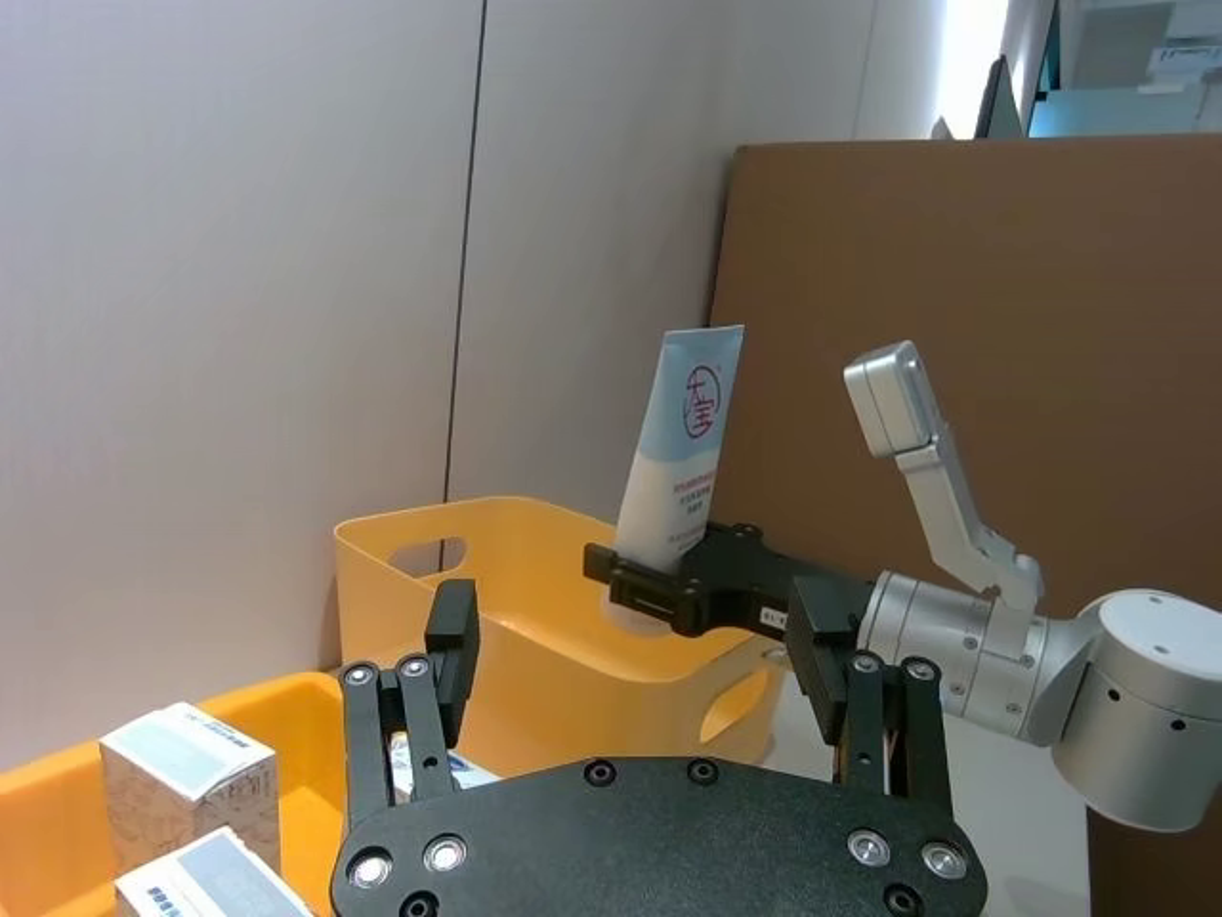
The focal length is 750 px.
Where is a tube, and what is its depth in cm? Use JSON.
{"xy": [669, 495], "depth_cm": 39.1}
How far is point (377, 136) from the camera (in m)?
0.505
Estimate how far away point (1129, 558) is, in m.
0.739
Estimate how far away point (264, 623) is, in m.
0.514
